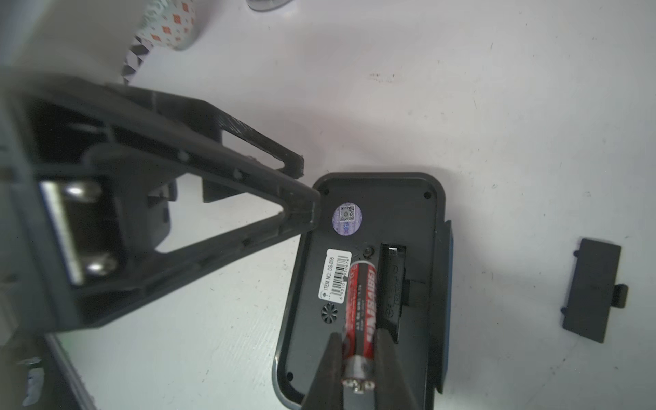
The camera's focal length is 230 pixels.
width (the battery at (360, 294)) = 12mm
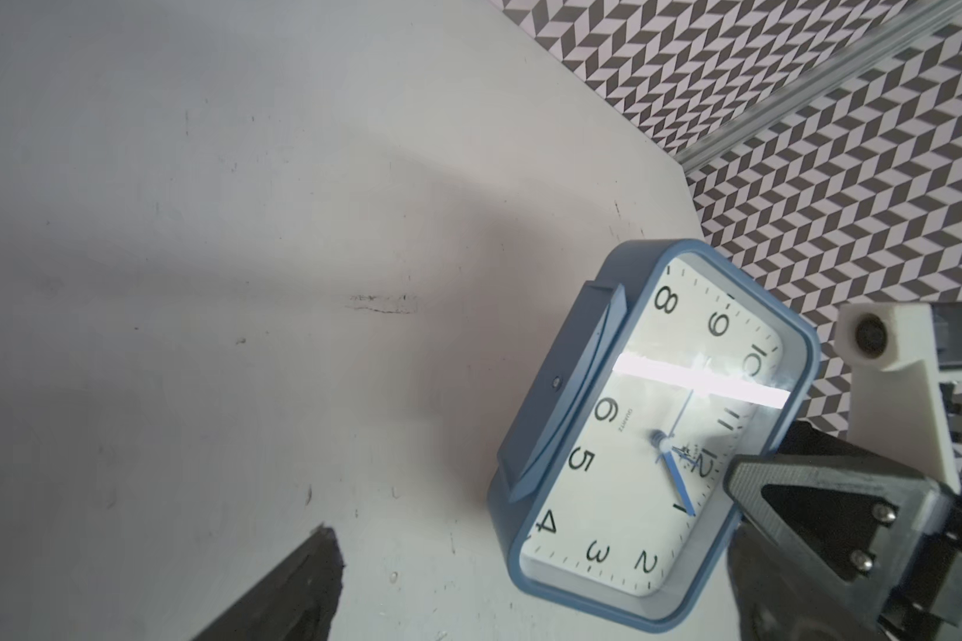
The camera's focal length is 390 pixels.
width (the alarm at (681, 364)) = 104mm
